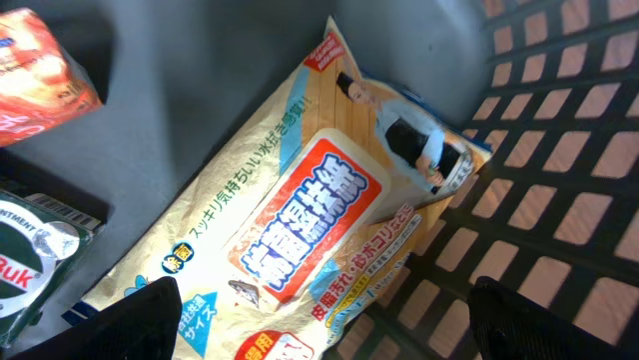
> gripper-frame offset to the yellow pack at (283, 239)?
left by 2.0 centimetres, then down by 3.0 centimetres, then forward by 6.8 centimetres
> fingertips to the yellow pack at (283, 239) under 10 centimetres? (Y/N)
Y
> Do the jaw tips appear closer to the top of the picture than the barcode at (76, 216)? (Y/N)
N
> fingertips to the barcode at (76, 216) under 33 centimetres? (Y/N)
Y
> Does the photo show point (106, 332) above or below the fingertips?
below
